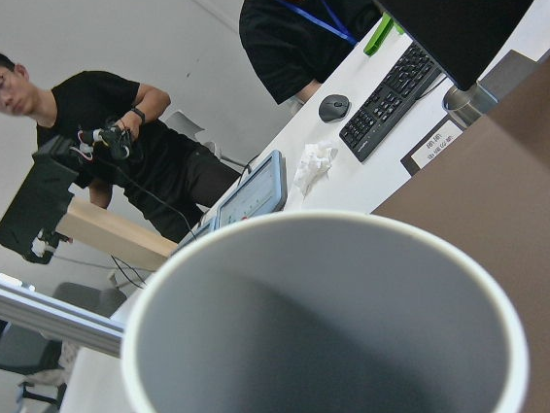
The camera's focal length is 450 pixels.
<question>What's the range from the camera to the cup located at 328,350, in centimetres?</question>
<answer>roughly 15.0 centimetres</answer>
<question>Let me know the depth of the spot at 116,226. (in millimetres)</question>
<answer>roughly 1490 millimetres</answer>
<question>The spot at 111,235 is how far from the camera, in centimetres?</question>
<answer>roughly 147.2 centimetres</answer>
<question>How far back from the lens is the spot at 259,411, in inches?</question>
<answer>roughly 5.8 inches</answer>
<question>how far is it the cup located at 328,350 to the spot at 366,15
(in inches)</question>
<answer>roughly 56.2 inches</answer>
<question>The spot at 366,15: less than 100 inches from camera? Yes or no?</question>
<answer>yes</answer>
